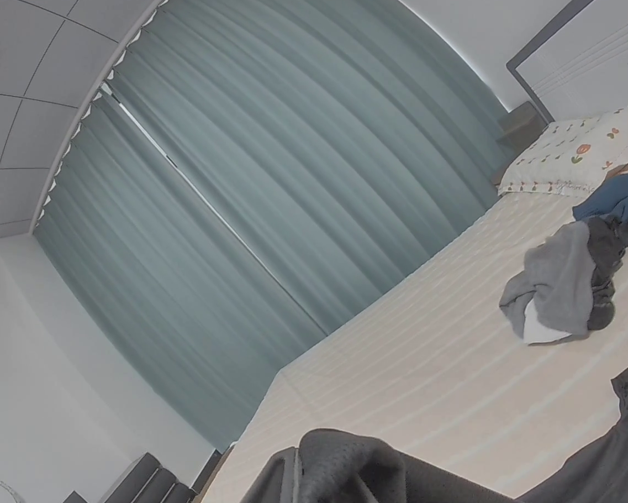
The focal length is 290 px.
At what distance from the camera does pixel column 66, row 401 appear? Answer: 5.4 ft
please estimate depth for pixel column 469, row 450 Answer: 1.1 ft
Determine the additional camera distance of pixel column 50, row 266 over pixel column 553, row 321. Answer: 5.8 ft
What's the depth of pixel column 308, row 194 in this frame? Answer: 5.5 ft
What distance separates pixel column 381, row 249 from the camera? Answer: 5.4 ft
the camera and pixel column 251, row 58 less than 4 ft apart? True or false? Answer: false
